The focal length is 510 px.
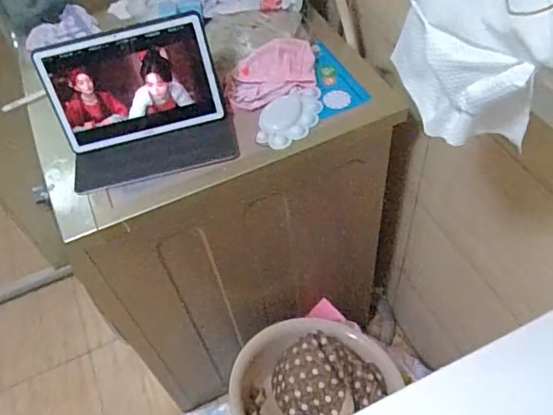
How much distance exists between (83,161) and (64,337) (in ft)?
3.121

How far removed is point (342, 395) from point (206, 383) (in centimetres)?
51.4

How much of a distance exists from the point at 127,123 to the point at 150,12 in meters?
0.415

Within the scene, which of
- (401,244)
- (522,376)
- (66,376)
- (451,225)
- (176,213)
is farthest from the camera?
(66,376)

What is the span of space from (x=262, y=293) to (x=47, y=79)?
0.596 m

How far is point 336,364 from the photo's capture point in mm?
1015

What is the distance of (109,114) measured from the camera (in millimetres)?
820

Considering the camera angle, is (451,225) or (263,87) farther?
(451,225)

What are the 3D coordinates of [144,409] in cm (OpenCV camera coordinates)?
(-37.6, 57.7, 145.8)

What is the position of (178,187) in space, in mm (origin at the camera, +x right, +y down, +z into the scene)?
(-158, -32, 821)

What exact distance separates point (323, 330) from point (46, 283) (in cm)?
107.4

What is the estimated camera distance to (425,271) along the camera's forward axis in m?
1.204

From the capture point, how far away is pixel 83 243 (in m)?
0.778

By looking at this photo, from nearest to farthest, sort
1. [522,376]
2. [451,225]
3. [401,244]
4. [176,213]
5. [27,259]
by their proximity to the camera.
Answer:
[522,376]
[176,213]
[451,225]
[401,244]
[27,259]

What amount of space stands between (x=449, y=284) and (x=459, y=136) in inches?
29.85

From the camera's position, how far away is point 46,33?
1.068 meters

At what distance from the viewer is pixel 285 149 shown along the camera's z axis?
0.833 meters

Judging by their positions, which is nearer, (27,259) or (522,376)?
(522,376)

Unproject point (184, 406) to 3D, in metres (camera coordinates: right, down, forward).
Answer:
(-0.250, 0.539, 1.381)

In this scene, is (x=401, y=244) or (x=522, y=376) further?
(x=401, y=244)

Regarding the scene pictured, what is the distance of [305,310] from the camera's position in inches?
48.10

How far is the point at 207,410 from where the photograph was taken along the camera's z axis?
1.392 metres

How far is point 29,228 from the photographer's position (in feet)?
6.204
